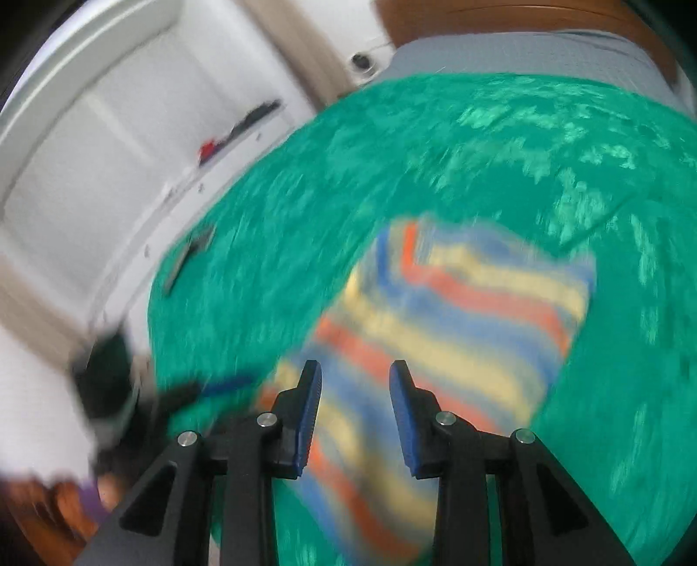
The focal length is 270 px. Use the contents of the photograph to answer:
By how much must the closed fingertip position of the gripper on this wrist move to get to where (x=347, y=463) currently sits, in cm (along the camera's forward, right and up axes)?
(4.3, -0.4, -8.7)

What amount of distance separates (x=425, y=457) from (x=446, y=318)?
0.509ft

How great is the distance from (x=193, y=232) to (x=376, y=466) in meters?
0.841

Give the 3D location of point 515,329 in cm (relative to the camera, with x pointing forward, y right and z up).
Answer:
(17.3, 12.2, -2.4)

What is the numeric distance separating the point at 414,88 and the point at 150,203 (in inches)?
86.22

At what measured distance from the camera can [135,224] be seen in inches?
65.09

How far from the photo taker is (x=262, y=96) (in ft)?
5.813

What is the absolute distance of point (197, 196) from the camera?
1629 millimetres

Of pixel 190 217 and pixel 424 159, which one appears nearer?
pixel 424 159

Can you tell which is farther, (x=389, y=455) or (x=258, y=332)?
(x=258, y=332)

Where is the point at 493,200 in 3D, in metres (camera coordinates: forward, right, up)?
(0.257, 0.160, 0.109)

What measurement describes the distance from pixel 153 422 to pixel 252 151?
2.139m

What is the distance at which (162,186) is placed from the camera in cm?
173.8

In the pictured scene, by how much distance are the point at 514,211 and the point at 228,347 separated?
0.382 metres

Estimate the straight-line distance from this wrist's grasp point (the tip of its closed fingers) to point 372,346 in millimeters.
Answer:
97

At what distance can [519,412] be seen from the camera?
0.139 metres

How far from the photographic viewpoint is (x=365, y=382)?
0.209 meters

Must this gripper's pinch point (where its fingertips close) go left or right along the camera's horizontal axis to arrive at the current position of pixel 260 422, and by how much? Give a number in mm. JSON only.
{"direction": "left", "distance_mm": 30}

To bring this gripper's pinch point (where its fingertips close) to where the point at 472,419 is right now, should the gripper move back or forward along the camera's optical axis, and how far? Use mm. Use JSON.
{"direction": "forward", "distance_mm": 24}

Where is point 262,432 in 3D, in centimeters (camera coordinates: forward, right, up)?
(7.1, -2.7, -4.1)

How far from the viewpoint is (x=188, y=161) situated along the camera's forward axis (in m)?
1.821

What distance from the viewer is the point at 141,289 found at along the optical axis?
60.03 inches

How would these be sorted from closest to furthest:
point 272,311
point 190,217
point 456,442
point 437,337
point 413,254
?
1. point 456,442
2. point 437,337
3. point 413,254
4. point 272,311
5. point 190,217

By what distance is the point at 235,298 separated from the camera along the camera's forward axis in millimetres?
382

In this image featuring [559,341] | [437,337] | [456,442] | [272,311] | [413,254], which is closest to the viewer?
[456,442]

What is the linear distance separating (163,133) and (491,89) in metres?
2.368
